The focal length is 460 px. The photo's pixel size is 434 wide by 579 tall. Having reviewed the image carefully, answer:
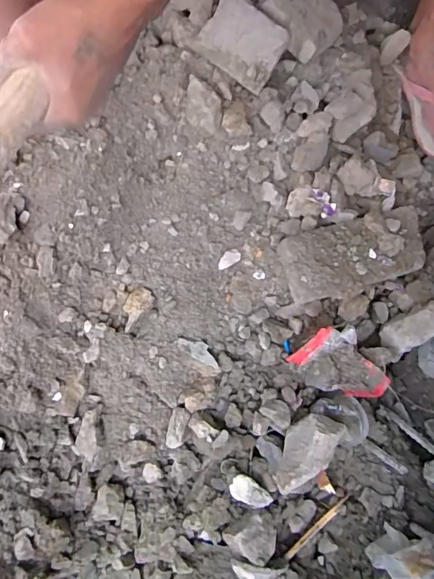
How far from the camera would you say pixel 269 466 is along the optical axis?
640mm

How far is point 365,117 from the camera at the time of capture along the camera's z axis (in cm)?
71.7

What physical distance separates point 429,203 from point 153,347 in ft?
1.767

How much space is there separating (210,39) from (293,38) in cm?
12.9

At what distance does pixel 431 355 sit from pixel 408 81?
486 mm

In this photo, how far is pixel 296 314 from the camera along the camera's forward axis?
2.361ft

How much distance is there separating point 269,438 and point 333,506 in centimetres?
12.9

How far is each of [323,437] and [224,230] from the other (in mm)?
339

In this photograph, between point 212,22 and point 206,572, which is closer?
point 206,572

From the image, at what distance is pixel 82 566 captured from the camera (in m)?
0.607

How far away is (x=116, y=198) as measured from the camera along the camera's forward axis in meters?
0.691

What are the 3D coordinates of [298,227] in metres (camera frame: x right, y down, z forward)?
(0.124, -0.094, 0.696)

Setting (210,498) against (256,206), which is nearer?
(210,498)

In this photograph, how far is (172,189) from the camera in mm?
741

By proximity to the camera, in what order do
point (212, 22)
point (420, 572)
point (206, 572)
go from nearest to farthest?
point (420, 572), point (206, 572), point (212, 22)

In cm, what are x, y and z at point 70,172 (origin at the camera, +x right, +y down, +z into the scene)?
(-21.5, -17.2, 67.3)

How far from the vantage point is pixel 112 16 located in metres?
0.325

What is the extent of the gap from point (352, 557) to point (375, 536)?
4.4 centimetres

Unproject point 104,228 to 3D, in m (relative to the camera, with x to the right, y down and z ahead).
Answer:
(-0.165, -0.089, 0.673)

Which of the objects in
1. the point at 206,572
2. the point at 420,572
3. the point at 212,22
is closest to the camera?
the point at 420,572

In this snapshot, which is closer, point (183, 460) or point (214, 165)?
point (183, 460)

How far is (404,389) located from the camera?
2.509 ft

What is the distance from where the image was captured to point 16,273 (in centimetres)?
63.7
